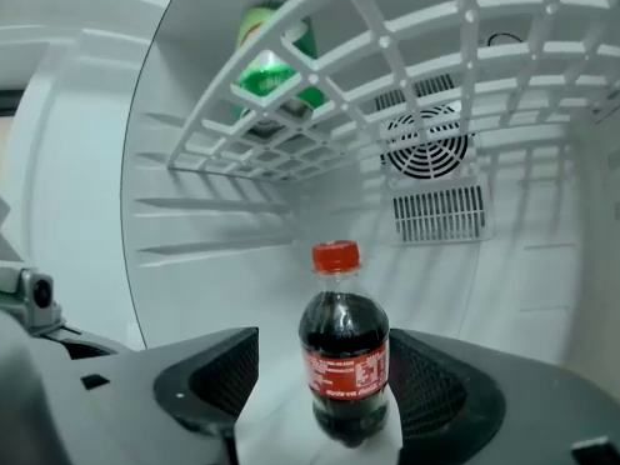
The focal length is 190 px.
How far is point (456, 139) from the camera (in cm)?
13.6
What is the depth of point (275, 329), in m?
0.218
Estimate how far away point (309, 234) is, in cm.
26.0
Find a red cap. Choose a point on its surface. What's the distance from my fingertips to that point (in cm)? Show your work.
Where the fingertips would meet: at (307, 327), depth ≈ 10.7 cm
Red cap: at (338, 256), depth ≈ 10.7 cm
Forward = object depth − fingertip depth = 10.7 − 10.7 = 0.0 cm
Right of the fingertips ≈ 1.8 cm
Down from the fingertips ≈ -4.3 cm
Distance = √(forward² + right² + down²) = √(0.0² + 1.8² + (-4.3)²) = 4.7 cm
